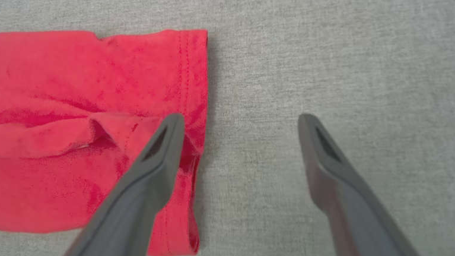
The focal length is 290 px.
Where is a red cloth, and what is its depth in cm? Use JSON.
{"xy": [10, 117], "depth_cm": 19.4}
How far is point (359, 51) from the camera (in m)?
0.166
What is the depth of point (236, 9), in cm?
18.7
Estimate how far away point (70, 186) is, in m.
0.179
